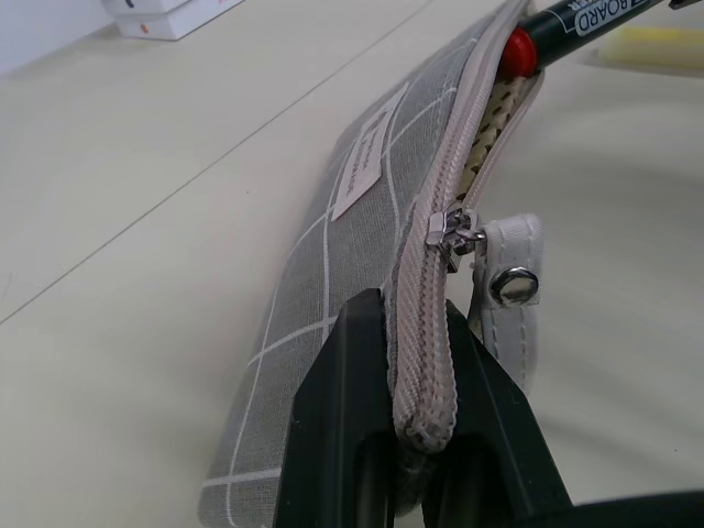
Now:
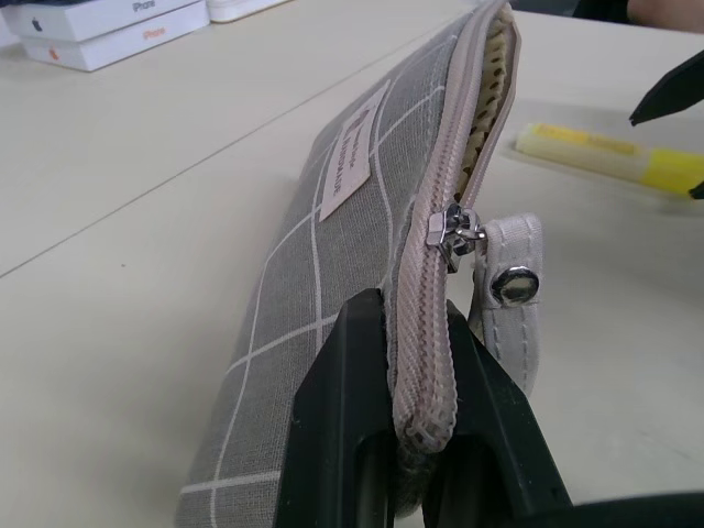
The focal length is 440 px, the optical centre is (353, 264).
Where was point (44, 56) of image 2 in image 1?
[136, 32]
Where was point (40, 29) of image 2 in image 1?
[132, 5]
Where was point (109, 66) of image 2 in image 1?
[192, 33]
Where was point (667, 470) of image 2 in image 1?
out of view
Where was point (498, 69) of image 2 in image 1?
moved
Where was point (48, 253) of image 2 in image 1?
[181, 190]
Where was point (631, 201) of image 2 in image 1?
out of view
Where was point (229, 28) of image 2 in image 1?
out of view
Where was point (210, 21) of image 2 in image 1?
out of view
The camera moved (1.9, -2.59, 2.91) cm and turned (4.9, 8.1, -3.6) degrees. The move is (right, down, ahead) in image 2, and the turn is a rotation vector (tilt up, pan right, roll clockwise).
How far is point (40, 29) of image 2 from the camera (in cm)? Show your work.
In image 1: (132, 5)
Lens distortion: small
With the camera's turn undone = (132, 5) rotated by (-4.9, -8.1, 3.6) degrees = (78, 19)
Parallax in x = 78 - 40 = 38 px
Pixels from centre = 78 - 353 = -275 px
Depth = (focal length * move right - pixels from centre * move ahead) / parallax = (440 * 1.9 - (-275) * 2.91) / 38 = (836 - (-800.25)) / 38 = 1636.25 / 38 = 43.1 cm
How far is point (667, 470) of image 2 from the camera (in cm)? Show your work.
In image 1: out of view, so can't triangulate
Estimated depth ≈ 13.6 cm
